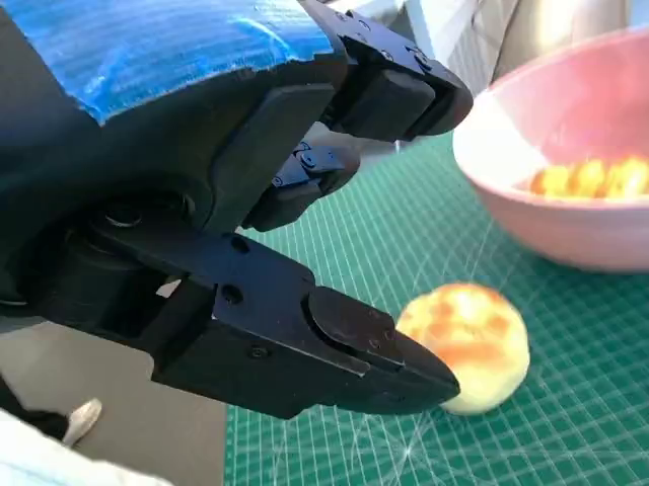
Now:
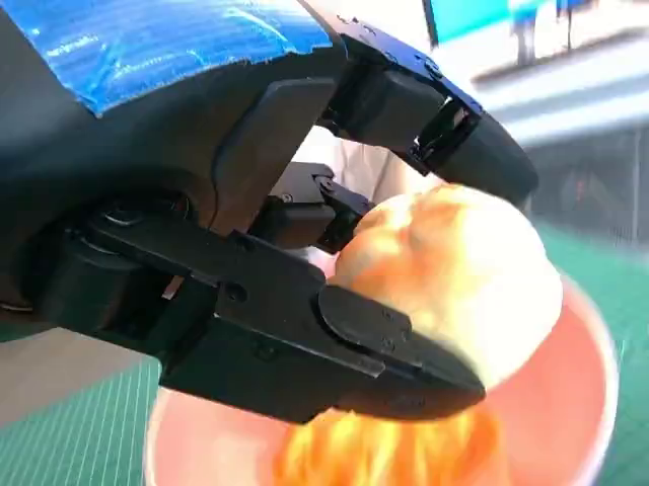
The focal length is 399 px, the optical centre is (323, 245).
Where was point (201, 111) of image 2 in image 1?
on the gripper
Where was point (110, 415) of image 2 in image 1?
[334, 211]
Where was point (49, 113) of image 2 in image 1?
moved
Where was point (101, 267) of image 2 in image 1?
on the gripper
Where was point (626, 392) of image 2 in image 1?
out of view
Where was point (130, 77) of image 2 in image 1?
moved
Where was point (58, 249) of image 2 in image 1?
on the gripper
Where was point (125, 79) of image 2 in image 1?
moved
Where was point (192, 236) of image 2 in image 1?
on the gripper
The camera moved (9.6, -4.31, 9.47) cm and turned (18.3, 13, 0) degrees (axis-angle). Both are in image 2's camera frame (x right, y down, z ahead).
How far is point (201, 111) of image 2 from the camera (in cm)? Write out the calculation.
Same point in image 1: it moves with the camera, so can't triangulate
Estimated depth ≈ 7.1 cm
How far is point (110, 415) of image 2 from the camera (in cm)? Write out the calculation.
Same point in image 1: (334, 211)
Lens distortion: small
Without the rotation = (334, 211) rotated by (-18.3, -13, 0) degrees = (241, 341)
Parallax in x = 241 - 110 = 131 px
Pixels from centre = 241 - 323 = -82 px
Depth = (focal length * move right - pixels from centre * move ahead) / parallax = (399 * 9.6 - (-82) * 9.47) / 131 = (3830.4 - (-776.54)) / 131 = 4606.94 / 131 = 35.2 cm
